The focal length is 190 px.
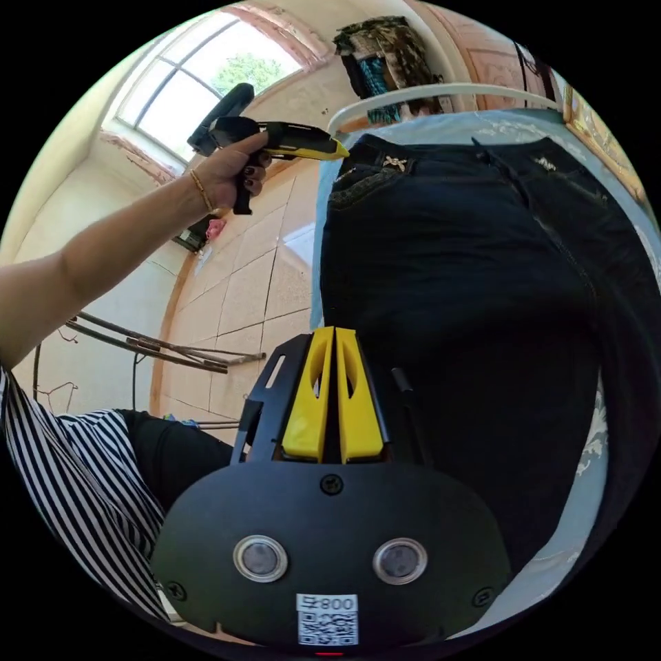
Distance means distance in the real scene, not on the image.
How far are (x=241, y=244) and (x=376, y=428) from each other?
84.03 inches

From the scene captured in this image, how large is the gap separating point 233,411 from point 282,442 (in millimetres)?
1236

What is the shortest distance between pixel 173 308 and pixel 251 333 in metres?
2.53

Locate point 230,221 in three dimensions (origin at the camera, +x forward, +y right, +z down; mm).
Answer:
(2308, -1465, -1674)

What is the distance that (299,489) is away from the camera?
4.3cm

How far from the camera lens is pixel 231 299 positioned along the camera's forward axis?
1470 millimetres

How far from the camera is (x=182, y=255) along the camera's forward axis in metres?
2.69

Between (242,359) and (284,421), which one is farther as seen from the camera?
(242,359)

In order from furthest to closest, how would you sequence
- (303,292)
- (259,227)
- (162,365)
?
(162,365)
(259,227)
(303,292)

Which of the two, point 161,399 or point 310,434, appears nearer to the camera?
point 310,434

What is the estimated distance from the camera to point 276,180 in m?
1.91

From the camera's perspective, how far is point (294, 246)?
1214mm

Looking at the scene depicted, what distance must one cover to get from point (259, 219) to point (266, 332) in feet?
4.43

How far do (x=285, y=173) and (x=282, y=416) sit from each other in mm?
2747

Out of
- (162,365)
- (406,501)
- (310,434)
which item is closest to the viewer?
(406,501)

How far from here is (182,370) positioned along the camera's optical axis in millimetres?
1673

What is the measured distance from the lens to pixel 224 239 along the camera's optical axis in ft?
7.01

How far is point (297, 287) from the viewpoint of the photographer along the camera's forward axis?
1.08m

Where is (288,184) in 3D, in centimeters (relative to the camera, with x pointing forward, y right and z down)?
(164.5, -44.1, -160.5)

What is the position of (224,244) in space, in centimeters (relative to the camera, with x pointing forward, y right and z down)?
(206.4, -134.6, -116.1)

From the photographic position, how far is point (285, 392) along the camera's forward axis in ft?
0.25

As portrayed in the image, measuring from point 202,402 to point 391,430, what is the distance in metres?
1.68

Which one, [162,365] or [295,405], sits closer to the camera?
[295,405]
